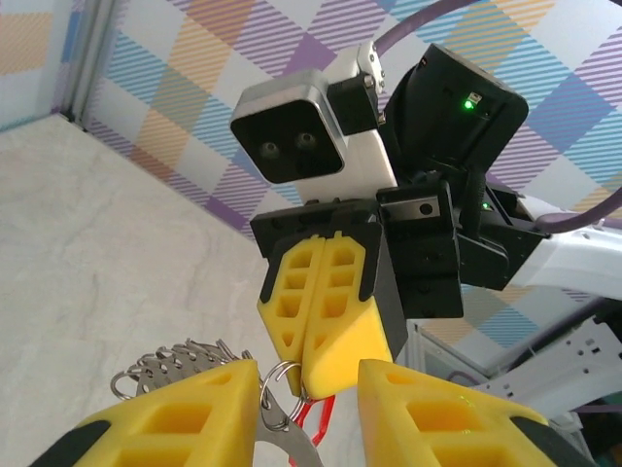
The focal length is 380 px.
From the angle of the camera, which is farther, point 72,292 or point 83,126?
point 83,126

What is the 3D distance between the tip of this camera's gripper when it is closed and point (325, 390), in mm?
48

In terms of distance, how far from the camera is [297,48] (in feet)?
1.961

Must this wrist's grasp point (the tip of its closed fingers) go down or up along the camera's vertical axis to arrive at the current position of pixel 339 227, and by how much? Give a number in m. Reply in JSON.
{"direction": "up", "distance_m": 0.039}

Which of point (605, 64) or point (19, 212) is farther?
point (605, 64)

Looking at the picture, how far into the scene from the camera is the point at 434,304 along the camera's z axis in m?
0.190

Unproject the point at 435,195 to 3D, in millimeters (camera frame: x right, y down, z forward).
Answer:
(61, -18, 177)

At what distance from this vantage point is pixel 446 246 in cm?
18.0

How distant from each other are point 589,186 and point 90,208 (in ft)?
2.582

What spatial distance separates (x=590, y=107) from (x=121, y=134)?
79.8cm

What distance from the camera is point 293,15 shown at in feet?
1.888

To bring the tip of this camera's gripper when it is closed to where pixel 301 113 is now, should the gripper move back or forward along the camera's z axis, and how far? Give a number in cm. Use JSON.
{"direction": "forward", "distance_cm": 5.9}

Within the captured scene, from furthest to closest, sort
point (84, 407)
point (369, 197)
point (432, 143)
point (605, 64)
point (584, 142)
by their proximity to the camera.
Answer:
point (584, 142), point (605, 64), point (84, 407), point (432, 143), point (369, 197)

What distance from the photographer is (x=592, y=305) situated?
2.374ft

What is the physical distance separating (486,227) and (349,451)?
1.331ft

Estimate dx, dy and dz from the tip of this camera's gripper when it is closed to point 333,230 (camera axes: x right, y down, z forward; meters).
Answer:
(0.012, -0.037, 0.079)

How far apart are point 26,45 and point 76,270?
0.335 meters

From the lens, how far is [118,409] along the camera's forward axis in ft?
0.222

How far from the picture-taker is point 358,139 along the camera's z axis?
0.180m

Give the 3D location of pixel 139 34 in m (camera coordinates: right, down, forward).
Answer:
(-0.277, -0.334, 0.631)

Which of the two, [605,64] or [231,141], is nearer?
[605,64]

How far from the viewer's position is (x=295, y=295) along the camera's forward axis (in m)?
0.154

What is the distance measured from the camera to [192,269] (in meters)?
0.589

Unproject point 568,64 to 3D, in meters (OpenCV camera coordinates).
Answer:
(0.376, -0.243, 0.540)

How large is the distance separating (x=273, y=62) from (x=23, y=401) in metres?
0.551

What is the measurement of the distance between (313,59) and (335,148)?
501mm

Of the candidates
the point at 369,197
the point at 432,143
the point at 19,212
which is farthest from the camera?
the point at 19,212
